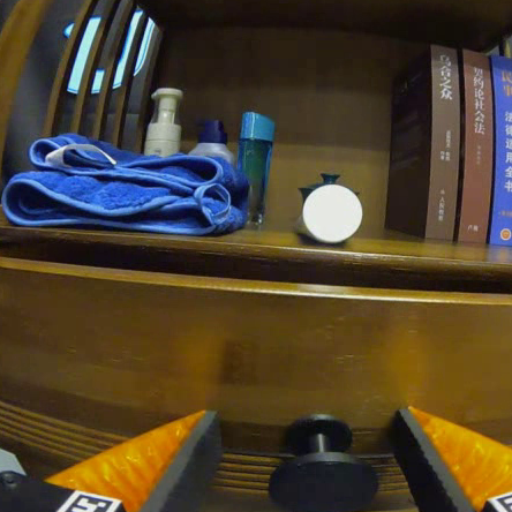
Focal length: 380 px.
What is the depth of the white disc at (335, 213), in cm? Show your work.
Actual size ≈ 3.6 cm
Opposite edges: (302, 213), (361, 213)
Size in the image = 361 − 302 = 59 px
Depth = focal length × actual size / size in the image = 380 × 3.6 / 59 = 23.2 cm
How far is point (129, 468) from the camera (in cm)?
9.1
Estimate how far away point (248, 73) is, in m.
0.502
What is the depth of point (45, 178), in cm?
20.9
